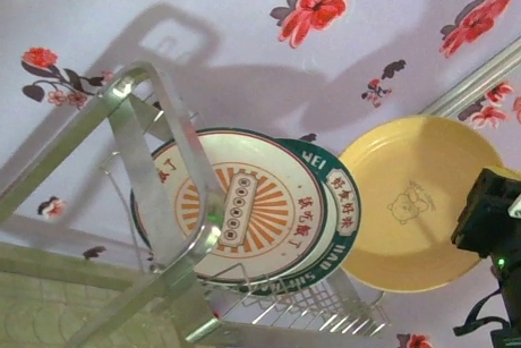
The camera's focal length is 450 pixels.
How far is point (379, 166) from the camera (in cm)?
52.1
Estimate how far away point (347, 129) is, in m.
0.779
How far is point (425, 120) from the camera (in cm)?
49.4
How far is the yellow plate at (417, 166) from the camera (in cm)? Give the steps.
Actual span ≈ 19.5 cm
Opposite edges: (419, 116), (423, 290)
Apparent span = √((423 - 419)² + (290 - 116)²) = 174 px
Depth = focal length · actual span / apparent span = 450 · 19.5 / 174 = 50.4 cm
